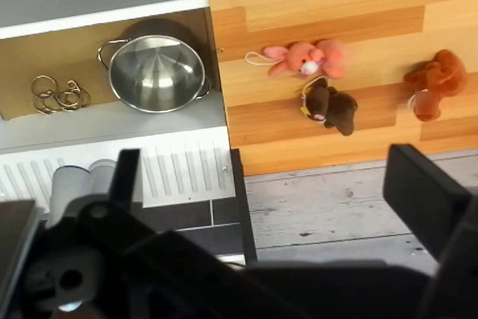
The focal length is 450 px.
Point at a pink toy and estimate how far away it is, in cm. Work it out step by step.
Location: (300, 58)
Opposite edges: (274, 59), (323, 59)
Size in pixels = 323 - 274 = 49 px
True size ≈ 5.3 cm
Depth = focal length · true size / size in pixels = 450 · 5.3 / 49 = 48.7 cm
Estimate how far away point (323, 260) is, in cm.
47.2
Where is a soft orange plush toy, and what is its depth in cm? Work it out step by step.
Location: (437, 81)
Opposite edges: (413, 102), (464, 66)
Size in pixels = √((464 - 413)² + (102 - 66)²) = 62 px
True size ≈ 6.4 cm
Depth = focal length · true size / size in pixels = 450 · 6.4 / 62 = 46.5 cm
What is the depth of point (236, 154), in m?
0.564
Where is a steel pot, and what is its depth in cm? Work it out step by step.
Location: (158, 80)
Opposite edges: (110, 87), (194, 50)
Size in pixels = √((194 - 110)² + (87 - 50)²) = 92 px
True size ≈ 11.6 cm
Depth = focal length · true size / size in pixels = 450 · 11.6 / 92 = 56.7 cm
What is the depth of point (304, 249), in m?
0.486
